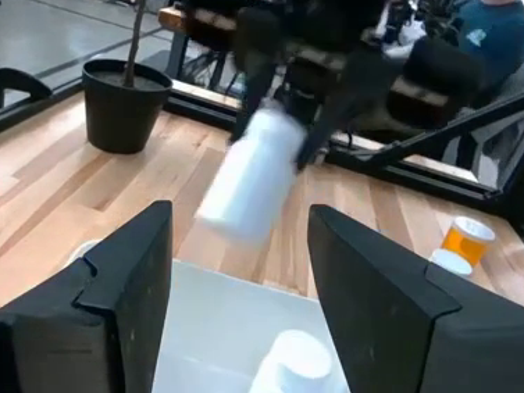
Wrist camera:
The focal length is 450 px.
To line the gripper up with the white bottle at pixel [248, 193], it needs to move 12 millimeters to the right.
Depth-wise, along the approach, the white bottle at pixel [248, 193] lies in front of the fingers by 129 millimeters.
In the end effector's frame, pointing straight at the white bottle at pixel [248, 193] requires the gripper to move down.
